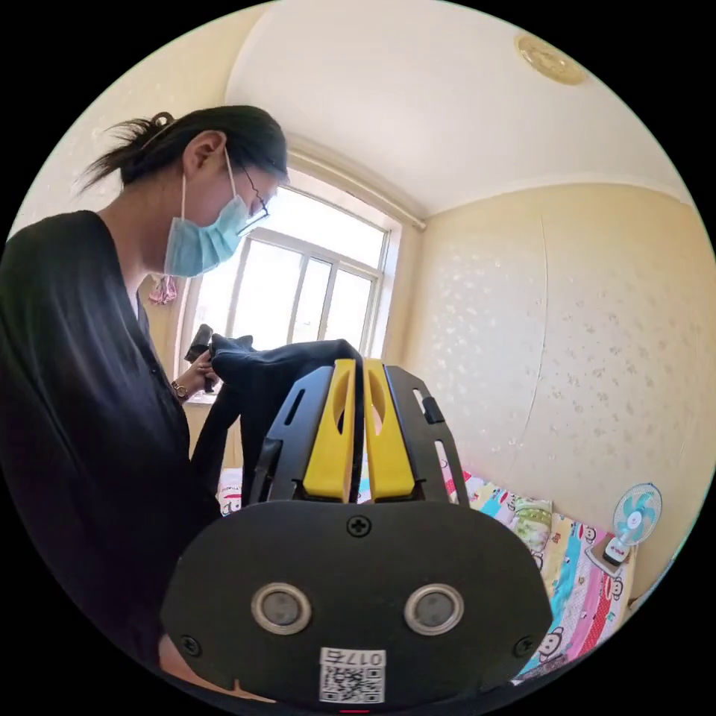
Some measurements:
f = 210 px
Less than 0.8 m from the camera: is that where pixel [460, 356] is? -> no
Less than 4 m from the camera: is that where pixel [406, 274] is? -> yes
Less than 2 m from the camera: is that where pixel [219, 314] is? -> yes
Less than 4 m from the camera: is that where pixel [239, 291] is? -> yes
